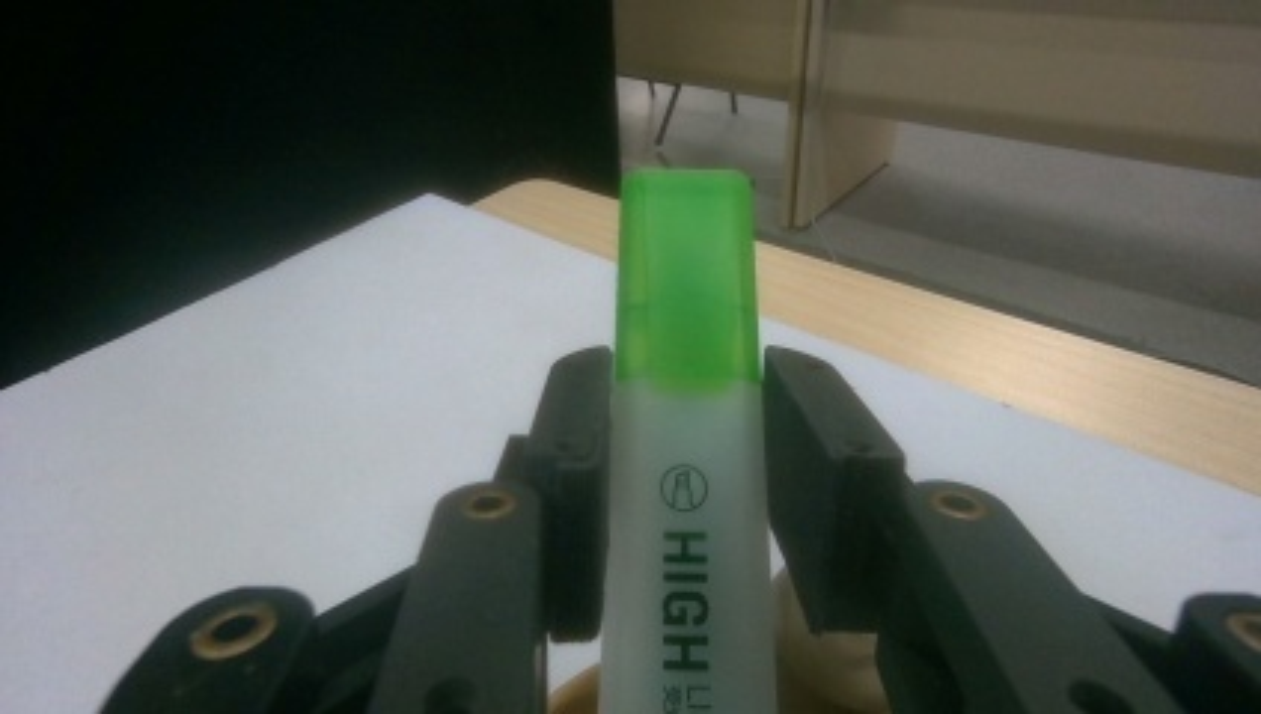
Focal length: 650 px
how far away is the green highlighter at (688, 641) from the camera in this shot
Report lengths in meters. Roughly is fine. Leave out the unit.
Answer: 0.07
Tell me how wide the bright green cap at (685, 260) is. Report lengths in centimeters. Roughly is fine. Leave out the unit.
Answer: 2
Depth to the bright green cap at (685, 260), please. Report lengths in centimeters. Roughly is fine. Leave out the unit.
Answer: 9
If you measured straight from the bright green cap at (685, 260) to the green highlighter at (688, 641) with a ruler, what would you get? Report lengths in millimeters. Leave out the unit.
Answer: 51
